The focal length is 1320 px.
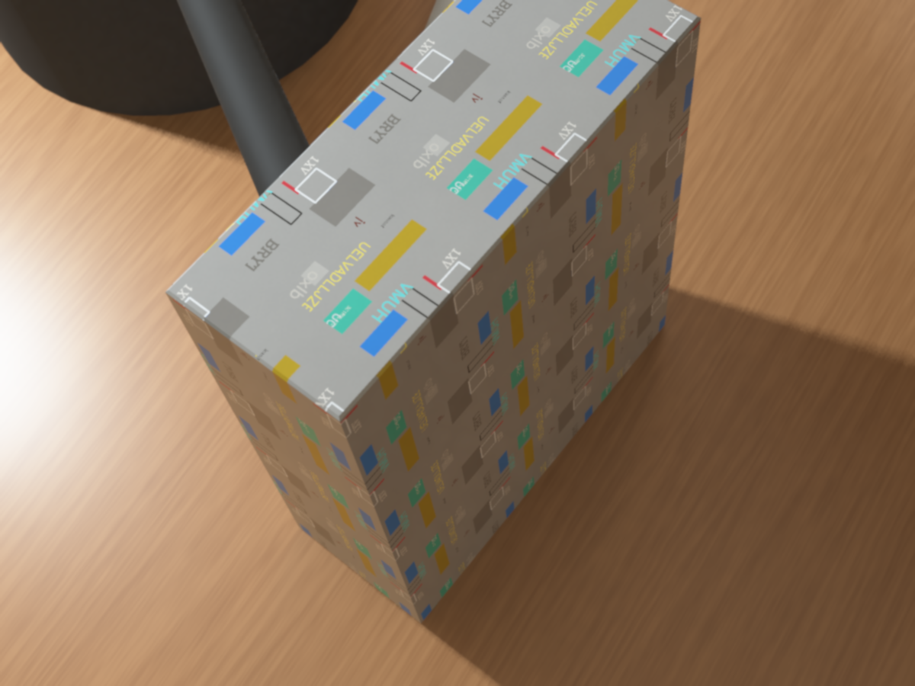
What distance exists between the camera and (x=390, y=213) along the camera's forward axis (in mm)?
354

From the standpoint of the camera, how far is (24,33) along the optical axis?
582mm

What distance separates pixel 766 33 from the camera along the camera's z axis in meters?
0.607

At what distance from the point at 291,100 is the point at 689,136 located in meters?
0.183

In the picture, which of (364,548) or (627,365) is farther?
(627,365)

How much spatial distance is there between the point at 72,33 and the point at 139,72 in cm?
3.3

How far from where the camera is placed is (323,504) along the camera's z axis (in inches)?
17.18

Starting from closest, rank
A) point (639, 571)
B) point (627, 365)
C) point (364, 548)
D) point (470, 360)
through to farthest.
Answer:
point (470, 360) → point (364, 548) → point (639, 571) → point (627, 365)

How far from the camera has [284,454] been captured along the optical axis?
415 millimetres

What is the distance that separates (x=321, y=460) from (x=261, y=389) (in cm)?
3.3

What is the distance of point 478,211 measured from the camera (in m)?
0.352

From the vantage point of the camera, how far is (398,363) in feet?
1.107

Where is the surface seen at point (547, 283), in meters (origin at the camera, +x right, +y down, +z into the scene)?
(0.027, -0.018, 0.396)

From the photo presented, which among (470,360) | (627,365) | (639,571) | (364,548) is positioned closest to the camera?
(470,360)

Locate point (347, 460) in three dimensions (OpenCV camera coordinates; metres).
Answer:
(-0.030, 0.032, 0.357)

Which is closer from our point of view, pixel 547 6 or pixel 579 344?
pixel 547 6

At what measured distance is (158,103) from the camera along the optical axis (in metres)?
0.606

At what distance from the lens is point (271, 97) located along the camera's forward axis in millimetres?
443

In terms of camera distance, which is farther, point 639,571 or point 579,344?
point 639,571

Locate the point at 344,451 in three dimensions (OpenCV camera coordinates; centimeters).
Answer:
(-3.0, 2.9, 35.2)

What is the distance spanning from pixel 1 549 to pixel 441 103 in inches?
10.88

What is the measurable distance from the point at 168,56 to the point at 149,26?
0.069 feet

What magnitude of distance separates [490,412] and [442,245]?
0.291 ft
